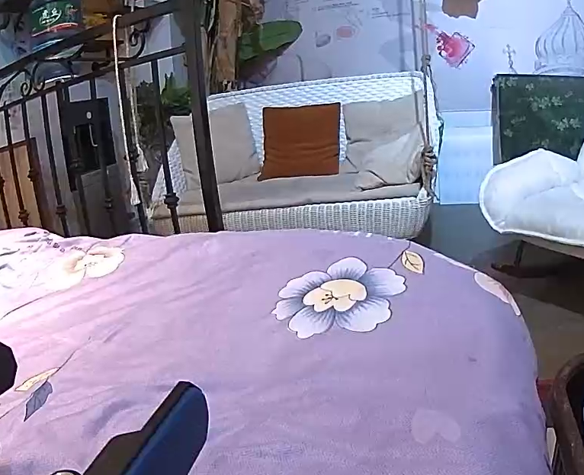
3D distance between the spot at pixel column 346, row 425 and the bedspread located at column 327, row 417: 0.02m
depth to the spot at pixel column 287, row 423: 0.30m
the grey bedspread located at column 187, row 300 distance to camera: not found
